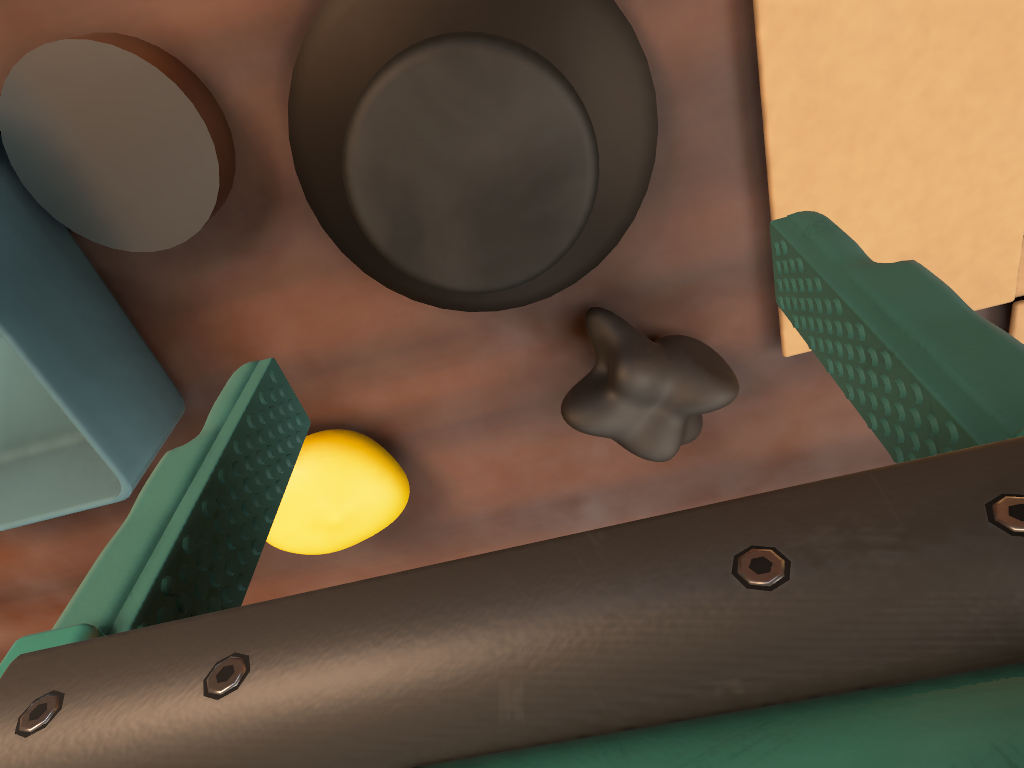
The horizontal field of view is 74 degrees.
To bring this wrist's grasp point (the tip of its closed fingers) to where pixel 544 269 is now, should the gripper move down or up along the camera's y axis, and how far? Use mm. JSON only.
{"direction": "up", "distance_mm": 20}

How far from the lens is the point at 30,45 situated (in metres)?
0.193

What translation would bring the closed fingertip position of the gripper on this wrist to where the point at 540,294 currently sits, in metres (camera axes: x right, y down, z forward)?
(0.008, -0.018, 0.076)

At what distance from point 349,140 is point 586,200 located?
6.3 cm

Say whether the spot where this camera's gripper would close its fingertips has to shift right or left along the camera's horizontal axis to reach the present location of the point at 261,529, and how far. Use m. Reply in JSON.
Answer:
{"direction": "left", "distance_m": 0.051}

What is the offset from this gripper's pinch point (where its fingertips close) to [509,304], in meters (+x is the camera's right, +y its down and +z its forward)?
(-0.003, -0.015, 0.078)

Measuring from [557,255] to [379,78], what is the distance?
0.064 metres

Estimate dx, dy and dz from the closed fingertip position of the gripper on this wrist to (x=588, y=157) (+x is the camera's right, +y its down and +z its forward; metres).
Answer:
(0.018, -0.046, 0.022)

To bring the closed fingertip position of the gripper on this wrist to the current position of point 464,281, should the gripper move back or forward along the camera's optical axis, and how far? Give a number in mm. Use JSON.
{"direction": "forward", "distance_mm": 40}

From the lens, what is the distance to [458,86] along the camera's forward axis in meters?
0.164

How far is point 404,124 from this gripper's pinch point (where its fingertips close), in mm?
62

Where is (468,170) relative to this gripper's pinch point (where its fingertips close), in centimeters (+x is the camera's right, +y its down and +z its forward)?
(-1.3, -4.3, 2.3)

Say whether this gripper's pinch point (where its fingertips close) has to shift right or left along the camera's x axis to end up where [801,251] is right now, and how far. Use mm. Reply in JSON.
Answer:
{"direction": "right", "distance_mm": 51}

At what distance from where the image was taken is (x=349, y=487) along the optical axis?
9.98 inches

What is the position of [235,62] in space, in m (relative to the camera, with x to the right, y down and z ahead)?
(-0.080, -0.093, 0.197)

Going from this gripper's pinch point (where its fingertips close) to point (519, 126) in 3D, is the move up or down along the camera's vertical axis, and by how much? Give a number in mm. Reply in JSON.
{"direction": "up", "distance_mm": 52}

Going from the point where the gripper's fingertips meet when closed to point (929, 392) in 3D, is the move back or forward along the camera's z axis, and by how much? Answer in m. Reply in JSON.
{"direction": "back", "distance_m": 0.065}

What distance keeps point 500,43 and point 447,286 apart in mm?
64

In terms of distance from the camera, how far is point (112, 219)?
0.677 ft

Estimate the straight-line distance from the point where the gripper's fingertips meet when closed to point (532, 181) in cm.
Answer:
4.8
